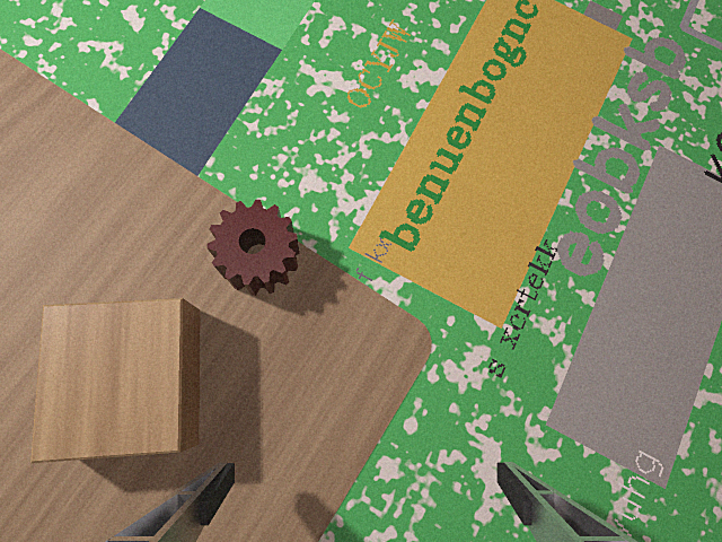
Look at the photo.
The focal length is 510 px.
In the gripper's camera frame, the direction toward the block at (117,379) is up.
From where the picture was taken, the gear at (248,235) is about 0.191 meters away.
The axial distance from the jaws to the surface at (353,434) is 0.030 meters.
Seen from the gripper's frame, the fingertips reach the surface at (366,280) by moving 0.000 meters right, 0.059 meters up and 0.045 meters forward.
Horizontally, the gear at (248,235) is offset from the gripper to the left.
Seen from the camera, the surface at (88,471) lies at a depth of 0.181 meters.
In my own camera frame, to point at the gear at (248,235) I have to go up.
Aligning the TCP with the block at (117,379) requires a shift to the left.
